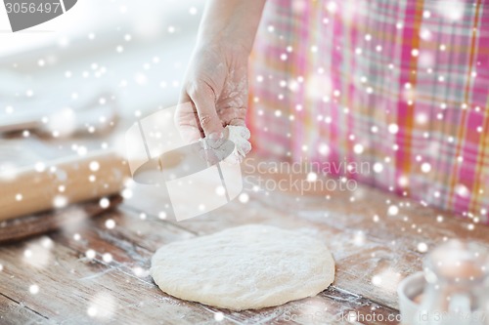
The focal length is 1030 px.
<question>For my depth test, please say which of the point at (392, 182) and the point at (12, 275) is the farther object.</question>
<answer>point at (392, 182)</answer>
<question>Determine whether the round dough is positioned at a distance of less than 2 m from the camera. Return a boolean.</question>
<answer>true</answer>
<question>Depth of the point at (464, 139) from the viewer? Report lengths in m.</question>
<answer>1.41</answer>
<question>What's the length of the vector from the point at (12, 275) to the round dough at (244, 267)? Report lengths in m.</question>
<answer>0.28</answer>
